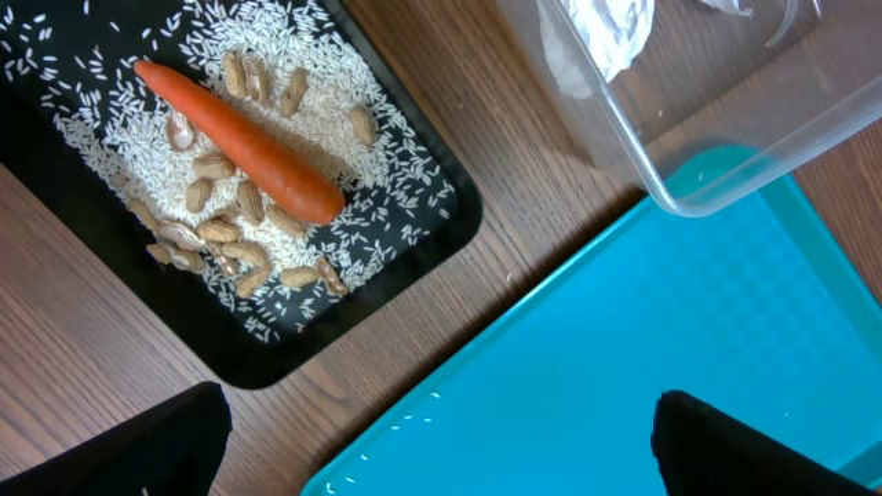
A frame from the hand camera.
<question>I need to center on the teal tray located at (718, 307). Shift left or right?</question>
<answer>right</answer>
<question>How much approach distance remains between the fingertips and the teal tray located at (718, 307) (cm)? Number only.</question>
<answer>19.0</answer>
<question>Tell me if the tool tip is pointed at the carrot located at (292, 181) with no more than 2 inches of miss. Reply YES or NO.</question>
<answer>NO.</answer>
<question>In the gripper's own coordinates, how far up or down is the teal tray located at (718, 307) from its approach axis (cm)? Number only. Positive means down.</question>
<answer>10.1</answer>
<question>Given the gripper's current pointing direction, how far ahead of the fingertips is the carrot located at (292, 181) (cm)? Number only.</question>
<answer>16.7</answer>
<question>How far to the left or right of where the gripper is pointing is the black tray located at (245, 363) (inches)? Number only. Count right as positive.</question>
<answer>-4.9</answer>
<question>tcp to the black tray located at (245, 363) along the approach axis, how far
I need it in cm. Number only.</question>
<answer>15.1</answer>
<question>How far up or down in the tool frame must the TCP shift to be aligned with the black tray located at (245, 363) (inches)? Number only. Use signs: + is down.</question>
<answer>4.6</answer>
